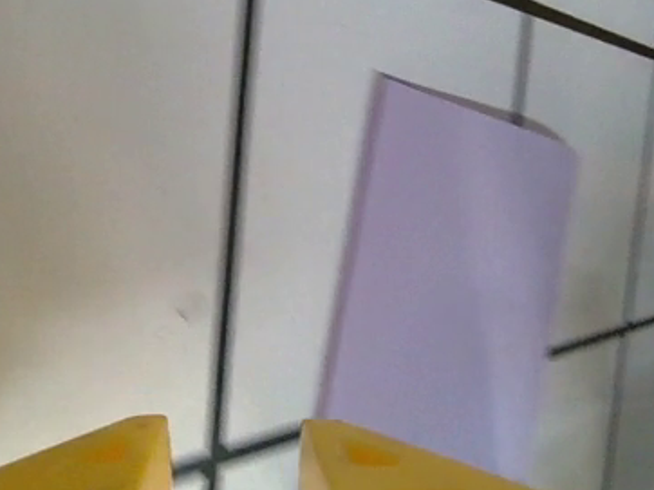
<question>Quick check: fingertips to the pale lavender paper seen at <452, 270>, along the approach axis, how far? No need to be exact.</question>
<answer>Approx. 8 cm.</answer>
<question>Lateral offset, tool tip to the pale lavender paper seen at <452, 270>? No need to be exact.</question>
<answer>6 cm to the right.</answer>
